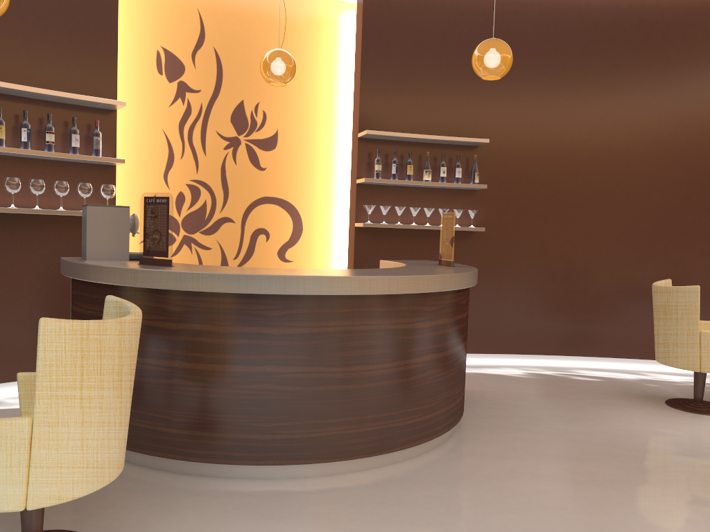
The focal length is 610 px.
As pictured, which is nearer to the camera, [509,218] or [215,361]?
[215,361]

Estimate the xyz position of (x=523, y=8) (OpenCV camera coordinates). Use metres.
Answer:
(1.70, -2.61, 6.23)

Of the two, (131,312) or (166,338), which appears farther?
(166,338)

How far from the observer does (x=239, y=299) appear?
3.17 meters

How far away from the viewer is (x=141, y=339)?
130 inches

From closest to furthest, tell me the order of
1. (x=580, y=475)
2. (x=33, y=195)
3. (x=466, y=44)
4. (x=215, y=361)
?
(x=215, y=361), (x=580, y=475), (x=33, y=195), (x=466, y=44)

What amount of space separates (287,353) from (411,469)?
3.30 ft

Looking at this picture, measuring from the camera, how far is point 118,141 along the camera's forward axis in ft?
18.8

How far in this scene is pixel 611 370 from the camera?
20.7 feet

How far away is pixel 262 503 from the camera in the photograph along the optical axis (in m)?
2.98

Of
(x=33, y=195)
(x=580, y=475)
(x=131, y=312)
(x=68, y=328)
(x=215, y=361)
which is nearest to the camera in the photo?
(x=68, y=328)

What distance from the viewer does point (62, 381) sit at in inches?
81.7

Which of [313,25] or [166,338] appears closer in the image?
[166,338]

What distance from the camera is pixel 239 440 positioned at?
3.22 m

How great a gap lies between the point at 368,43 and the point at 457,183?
161 cm

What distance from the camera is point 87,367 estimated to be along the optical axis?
2.13 m

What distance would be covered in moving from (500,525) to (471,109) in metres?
4.41

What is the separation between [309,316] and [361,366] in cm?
41

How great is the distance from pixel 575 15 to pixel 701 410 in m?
3.97

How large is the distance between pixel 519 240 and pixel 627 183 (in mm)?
1239

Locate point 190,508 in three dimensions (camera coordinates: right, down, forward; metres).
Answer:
(-0.78, 1.15, 2.90)

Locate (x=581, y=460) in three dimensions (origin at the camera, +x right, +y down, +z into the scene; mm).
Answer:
(1366, 1178, 3710)

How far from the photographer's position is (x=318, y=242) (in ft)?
21.9
